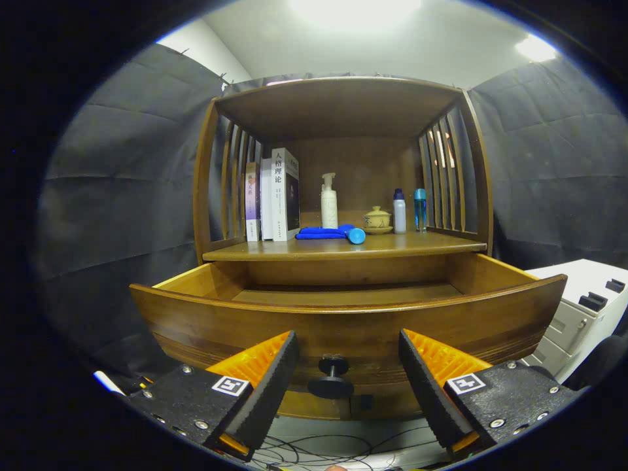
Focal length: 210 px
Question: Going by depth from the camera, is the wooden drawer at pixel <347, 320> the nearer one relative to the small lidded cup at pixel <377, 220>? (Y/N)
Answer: Y

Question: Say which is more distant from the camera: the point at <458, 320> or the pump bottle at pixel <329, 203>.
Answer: the pump bottle at pixel <329, 203>

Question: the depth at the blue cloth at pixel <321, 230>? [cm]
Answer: 54.4 centimeters

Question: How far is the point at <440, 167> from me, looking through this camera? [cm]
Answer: 47.8 centimeters

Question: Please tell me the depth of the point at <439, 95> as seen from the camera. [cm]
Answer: 31.6 centimeters

